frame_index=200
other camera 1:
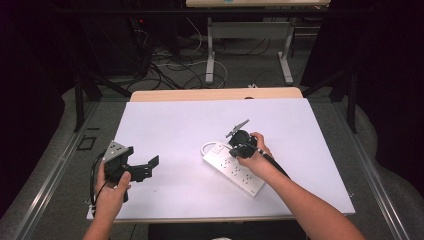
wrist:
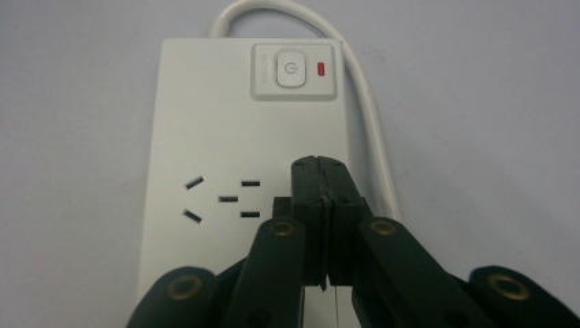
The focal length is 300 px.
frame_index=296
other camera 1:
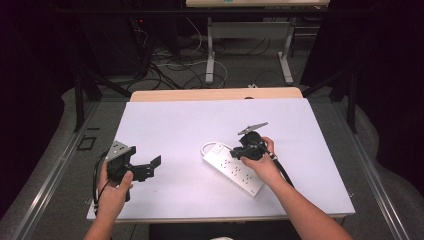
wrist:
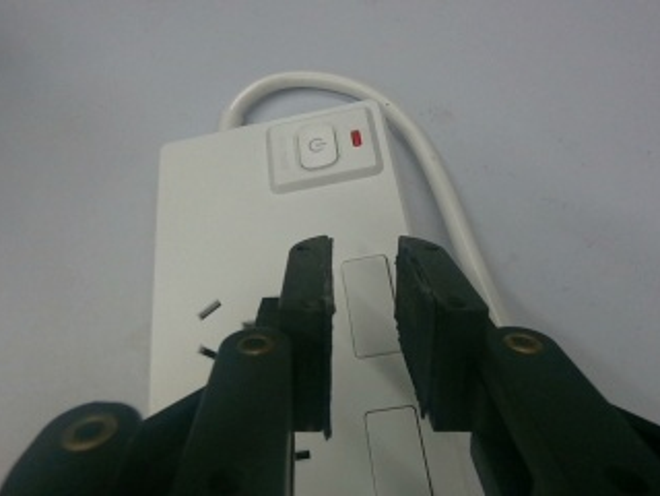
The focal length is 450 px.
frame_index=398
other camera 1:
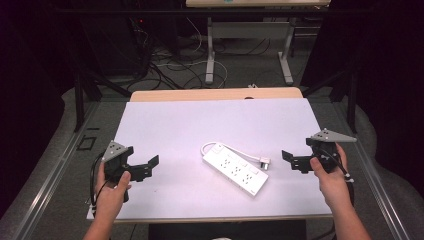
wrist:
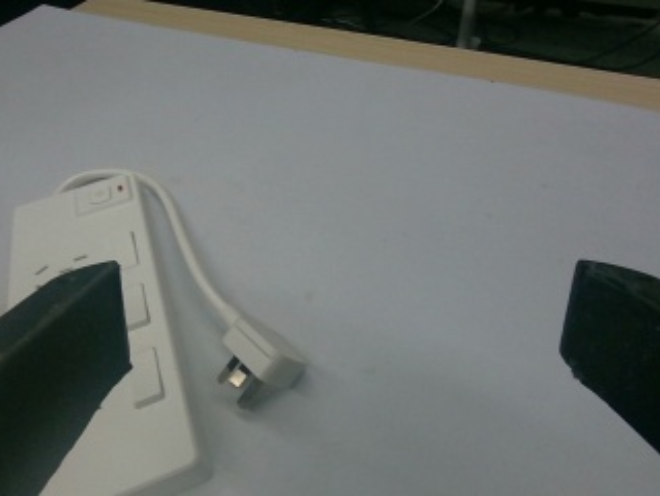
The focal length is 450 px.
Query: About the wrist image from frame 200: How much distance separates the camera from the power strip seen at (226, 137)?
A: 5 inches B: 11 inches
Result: A
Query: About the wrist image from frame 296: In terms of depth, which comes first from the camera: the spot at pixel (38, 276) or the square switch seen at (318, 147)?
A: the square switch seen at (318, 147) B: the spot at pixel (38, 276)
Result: A
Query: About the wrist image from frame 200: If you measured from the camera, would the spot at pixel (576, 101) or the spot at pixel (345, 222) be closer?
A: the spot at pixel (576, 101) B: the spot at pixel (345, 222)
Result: B
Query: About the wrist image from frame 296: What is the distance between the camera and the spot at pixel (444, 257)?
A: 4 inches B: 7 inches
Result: A
